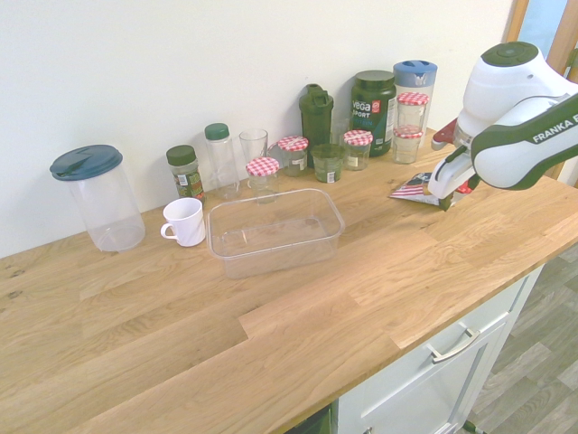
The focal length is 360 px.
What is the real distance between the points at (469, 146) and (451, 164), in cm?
3.9
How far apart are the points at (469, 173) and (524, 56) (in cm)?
23.4
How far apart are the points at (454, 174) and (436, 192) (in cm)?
4.7
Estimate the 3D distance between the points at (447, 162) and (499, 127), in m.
0.141
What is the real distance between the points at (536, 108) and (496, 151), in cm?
8.0
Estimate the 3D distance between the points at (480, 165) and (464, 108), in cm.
12.9
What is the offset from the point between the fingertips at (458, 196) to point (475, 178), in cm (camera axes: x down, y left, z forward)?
-3.7, -2.7, -2.1
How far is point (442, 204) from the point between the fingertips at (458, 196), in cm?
5.4
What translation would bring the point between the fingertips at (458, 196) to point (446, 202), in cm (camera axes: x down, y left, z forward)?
1.4, 4.8, -5.0
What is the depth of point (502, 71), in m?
0.486
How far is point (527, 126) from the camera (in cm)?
42.4
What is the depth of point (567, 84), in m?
0.475
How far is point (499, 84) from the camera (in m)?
0.498
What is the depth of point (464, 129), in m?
0.591
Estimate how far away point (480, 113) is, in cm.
54.6
